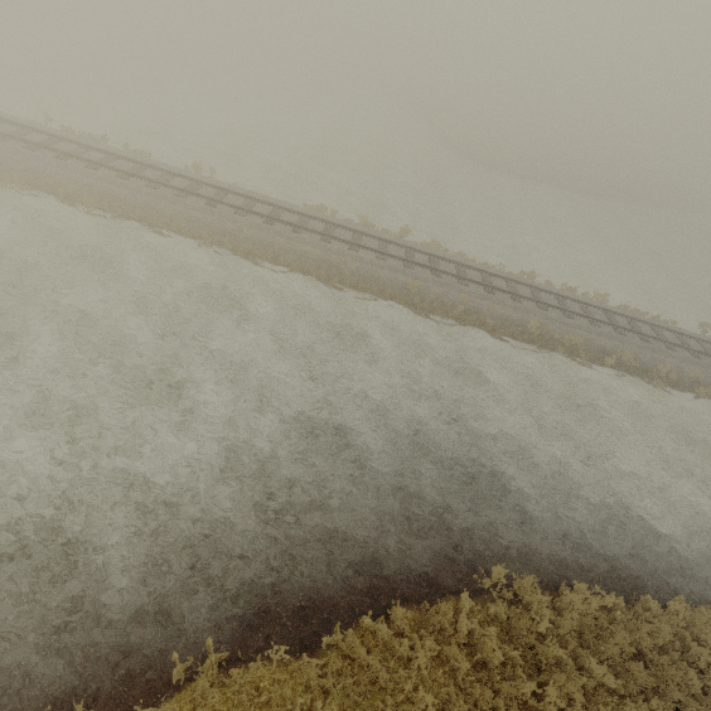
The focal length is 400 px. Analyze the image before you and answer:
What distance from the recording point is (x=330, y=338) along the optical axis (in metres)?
15.6

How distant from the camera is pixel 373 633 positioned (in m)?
8.32

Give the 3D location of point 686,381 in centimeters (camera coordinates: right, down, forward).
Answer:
(1602, 130, 2033)

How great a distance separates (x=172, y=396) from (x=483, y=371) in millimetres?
11874

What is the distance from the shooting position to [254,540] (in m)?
9.11

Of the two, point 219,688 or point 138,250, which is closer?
point 219,688

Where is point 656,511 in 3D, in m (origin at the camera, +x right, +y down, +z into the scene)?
(9.93, 5.19, 13.65)

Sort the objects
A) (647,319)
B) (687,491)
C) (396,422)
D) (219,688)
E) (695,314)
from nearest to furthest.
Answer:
(219,688) → (396,422) → (687,491) → (647,319) → (695,314)

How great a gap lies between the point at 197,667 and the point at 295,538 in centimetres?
308

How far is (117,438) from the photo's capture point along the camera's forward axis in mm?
10104

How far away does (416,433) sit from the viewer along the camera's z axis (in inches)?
517

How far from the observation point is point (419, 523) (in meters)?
10.7

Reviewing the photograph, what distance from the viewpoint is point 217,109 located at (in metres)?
35.0

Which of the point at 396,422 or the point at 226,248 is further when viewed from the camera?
the point at 226,248

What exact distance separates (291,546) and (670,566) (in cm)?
1117

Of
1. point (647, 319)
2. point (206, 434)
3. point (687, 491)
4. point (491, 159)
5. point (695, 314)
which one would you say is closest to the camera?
point (206, 434)

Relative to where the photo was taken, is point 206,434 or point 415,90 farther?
point 415,90

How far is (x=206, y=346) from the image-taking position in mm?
13491
